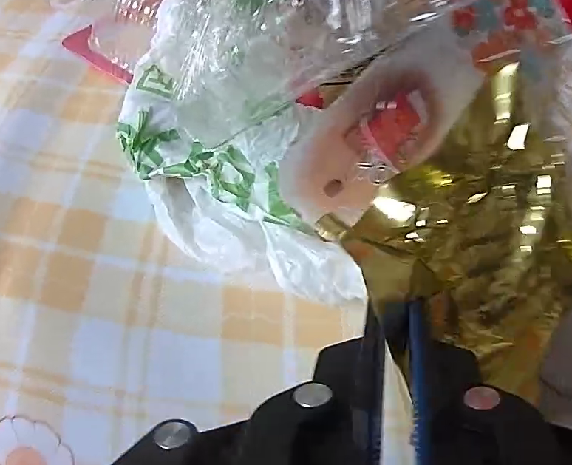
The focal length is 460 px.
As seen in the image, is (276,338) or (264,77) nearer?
(264,77)

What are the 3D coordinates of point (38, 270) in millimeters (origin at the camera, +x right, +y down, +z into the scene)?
(-105, 18, 170)

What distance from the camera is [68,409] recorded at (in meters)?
0.14

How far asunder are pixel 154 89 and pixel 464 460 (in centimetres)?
17.9

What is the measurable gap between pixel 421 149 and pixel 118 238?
130mm

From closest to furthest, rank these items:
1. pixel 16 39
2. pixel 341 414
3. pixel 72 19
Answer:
pixel 341 414, pixel 16 39, pixel 72 19

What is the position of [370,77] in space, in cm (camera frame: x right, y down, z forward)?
(2.9, -5.4, 15.1)

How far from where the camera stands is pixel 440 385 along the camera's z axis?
0.276 feet

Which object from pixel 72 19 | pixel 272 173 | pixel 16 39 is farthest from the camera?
pixel 72 19

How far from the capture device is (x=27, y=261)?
171mm

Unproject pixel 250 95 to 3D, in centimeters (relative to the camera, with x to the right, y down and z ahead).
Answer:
(-1.4, -4.8, 15.9)

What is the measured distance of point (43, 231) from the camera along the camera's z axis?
182 millimetres

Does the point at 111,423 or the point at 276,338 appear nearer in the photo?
the point at 111,423

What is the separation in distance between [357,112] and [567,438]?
0.398ft

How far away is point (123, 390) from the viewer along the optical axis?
15.3 cm

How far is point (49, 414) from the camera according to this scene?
140mm

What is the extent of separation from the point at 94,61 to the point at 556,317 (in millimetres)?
289

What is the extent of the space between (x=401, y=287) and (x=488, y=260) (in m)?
0.06

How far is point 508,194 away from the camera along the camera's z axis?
0.16 metres

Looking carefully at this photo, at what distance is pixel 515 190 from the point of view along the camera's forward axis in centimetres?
15.7

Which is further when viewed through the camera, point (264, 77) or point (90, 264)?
point (90, 264)

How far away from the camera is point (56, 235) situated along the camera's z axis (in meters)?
0.18

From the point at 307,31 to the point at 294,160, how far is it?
0.04 m
